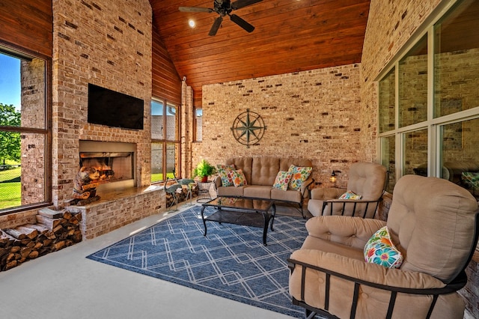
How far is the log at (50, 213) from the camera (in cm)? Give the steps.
Opposite edges: (38, 210), (62, 216)
Real span ≈ 33.2 cm
Span in pixels = √((62 - 38)² + (216 - 210)²) = 25 px
Focal length ≈ 220 px
Depth = focal length × real span / span in pixels = 220 × 33.2 / 25 = 292.2 cm
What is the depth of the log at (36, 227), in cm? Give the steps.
Opposite edges: (23, 226), (48, 231)
Real span ≈ 32.6 cm
Span in pixels = √((48 - 23)² + (231 - 226)²) = 25 px
Depth = focal length × real span / span in pixels = 220 × 32.6 / 25 = 286.9 cm
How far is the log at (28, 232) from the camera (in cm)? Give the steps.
Opposite edges: (16, 229), (38, 234)
Real span ≈ 26.5 cm
Span in pixels = √((38 - 16)² + (234 - 229)²) = 23 px
Depth = focal length × real span / span in pixels = 220 × 26.5 / 23 = 253.5 cm
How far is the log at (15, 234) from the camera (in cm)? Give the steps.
Opposite edges: (6, 229), (25, 238)
Real span ≈ 24.8 cm
Span in pixels = √((25 - 6)² + (238 - 229)²) = 21 px
Depth = focal length × real span / span in pixels = 220 × 24.8 / 21 = 259.8 cm
